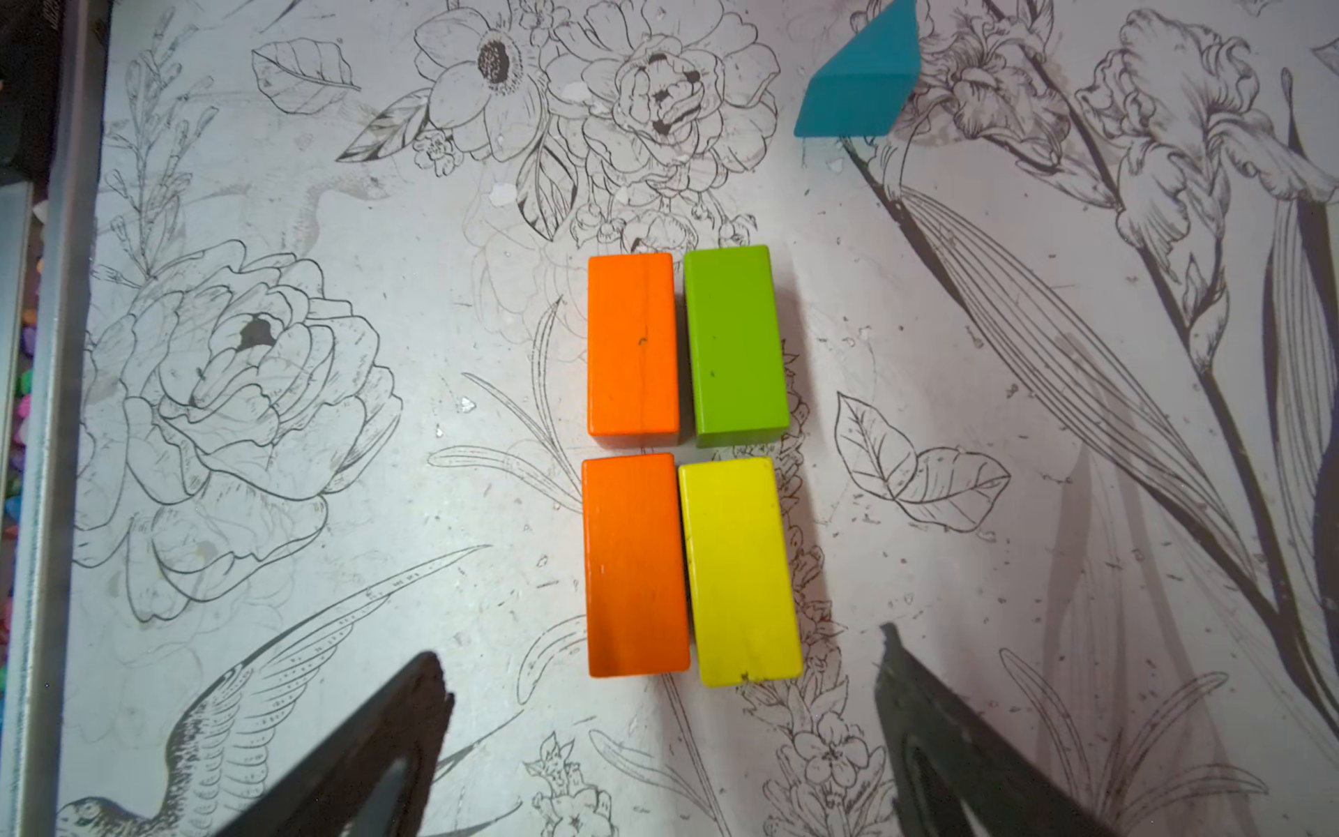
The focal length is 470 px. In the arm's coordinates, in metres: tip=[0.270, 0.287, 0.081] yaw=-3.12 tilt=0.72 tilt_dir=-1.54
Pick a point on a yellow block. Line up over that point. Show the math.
Yellow block: pixel (738, 572)
Spot straight below the gripper: (661, 637)
Error right in the picture ≈ 0.023 m
Error up in the picture ≈ 0.017 m
Picture right, in the arm's axes = (cos(yaw), sin(yaw)) = (cos(-3.12), sin(-3.12)) = (-1.000, -0.022)
Picture up, in the arm's axes = (-sin(yaw), cos(yaw)) = (0.022, -1.000)
Move = error right · picture right + error up · picture up = 0.023 · (-1.000, -0.022) + 0.017 · (0.022, -1.000) = (-0.023, -0.018) m
New position = tip + move = (0.270, 0.287) + (-0.023, -0.018) = (0.247, 0.269) m
Distance to move = √((-0.023)² + (-0.018)²) = 0.029 m
Lined up already (within 0.02 m)? 0.029 ≥ 0.02, so no
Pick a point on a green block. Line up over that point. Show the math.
Green block: pixel (731, 341)
Spot straight below the gripper: (661, 637)
Error right in the picture ≈ 0.024 m
Error up in the picture ≈ 0.086 m
Picture right, in the arm's axes = (cos(yaw), sin(yaw)) = (cos(-3.12), sin(-3.12)) = (-1.000, -0.022)
Picture up, in the arm's axes = (-sin(yaw), cos(yaw)) = (0.022, -1.000)
Move = error right · picture right + error up · picture up = 0.024 · (-1.000, -0.022) + 0.086 · (0.022, -1.000) = (-0.022, -0.087) m
New position = tip + move = (0.270, 0.287) + (-0.022, -0.087) = (0.248, 0.200) m
Distance to move = √((-0.022)² + (-0.087)²) = 0.090 m
Lined up already (within 0.02 m)? 0.090 ≥ 0.02, so no
